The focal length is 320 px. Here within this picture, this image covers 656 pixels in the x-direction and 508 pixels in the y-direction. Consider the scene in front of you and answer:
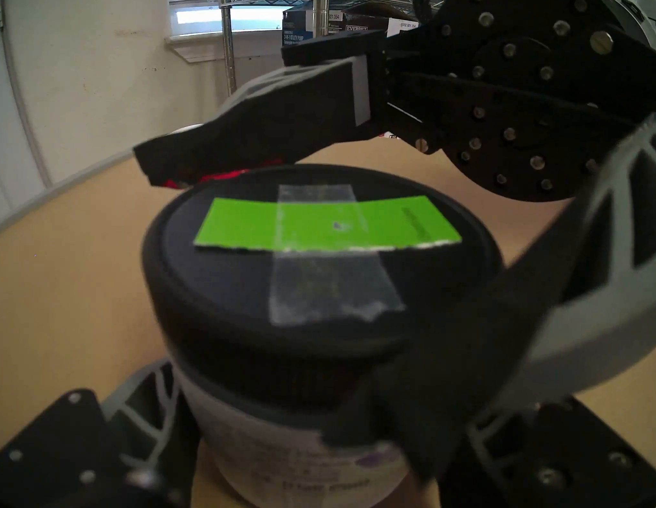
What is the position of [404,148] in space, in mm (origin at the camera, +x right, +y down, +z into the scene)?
(90, -123, 362)

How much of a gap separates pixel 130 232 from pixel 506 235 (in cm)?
26.0

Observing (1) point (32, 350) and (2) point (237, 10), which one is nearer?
(1) point (32, 350)

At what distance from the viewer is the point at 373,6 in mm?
549

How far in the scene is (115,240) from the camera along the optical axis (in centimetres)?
18.9

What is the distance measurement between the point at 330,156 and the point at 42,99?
0.81 meters

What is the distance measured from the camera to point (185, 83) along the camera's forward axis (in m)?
0.81

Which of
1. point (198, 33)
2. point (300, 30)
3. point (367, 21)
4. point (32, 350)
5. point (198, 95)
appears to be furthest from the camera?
point (198, 95)

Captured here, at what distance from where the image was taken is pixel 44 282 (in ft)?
0.50

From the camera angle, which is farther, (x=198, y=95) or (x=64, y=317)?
(x=198, y=95)

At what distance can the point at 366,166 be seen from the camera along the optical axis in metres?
0.31

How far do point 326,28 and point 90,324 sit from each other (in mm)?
548

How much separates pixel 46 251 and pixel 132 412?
0.573ft

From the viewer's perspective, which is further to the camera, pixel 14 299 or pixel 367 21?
pixel 367 21

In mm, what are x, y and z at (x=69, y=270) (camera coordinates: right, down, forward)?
(-151, 9, 163)

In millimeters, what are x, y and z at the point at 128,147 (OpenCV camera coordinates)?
(-548, -298, 803)

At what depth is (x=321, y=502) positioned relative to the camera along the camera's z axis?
0.07m

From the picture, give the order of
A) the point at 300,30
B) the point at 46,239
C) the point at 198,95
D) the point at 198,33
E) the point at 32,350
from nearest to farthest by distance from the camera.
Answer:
the point at 32,350, the point at 46,239, the point at 300,30, the point at 198,33, the point at 198,95

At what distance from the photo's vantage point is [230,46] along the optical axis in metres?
0.77

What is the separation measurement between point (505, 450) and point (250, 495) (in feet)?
0.23

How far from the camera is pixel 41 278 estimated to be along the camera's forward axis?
0.509ft

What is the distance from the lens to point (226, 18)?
72.4 cm

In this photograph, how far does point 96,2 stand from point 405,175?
0.85 metres
